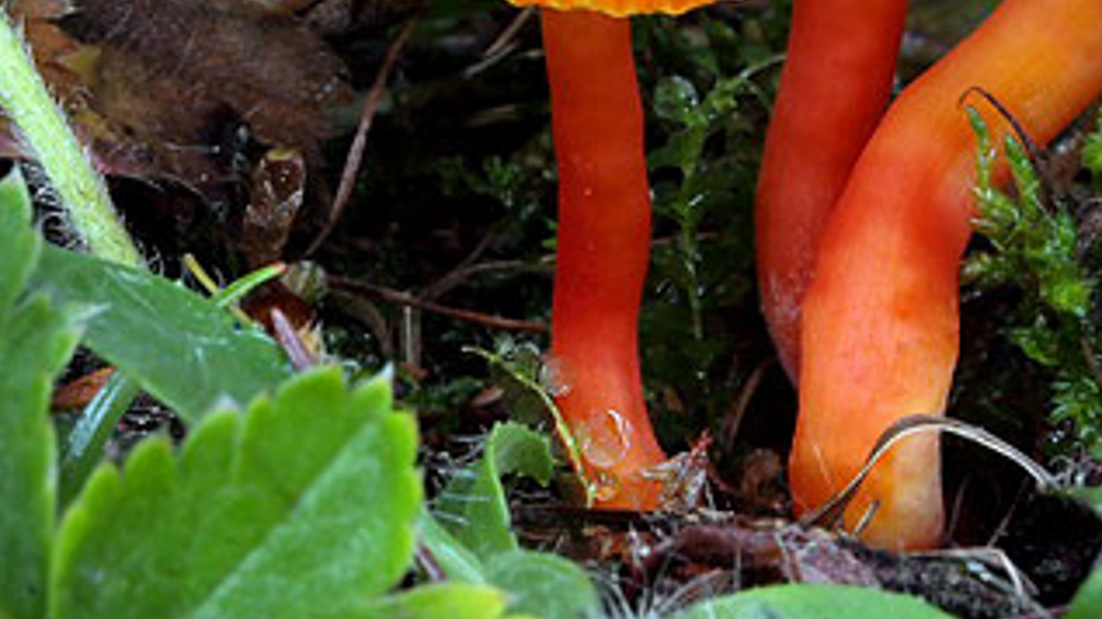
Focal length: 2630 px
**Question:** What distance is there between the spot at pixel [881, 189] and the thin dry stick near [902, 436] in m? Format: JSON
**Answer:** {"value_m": 0.013}

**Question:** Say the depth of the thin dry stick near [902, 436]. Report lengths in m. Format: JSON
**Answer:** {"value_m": 0.129}

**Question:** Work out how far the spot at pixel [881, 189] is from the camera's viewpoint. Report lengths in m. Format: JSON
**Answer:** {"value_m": 0.133}

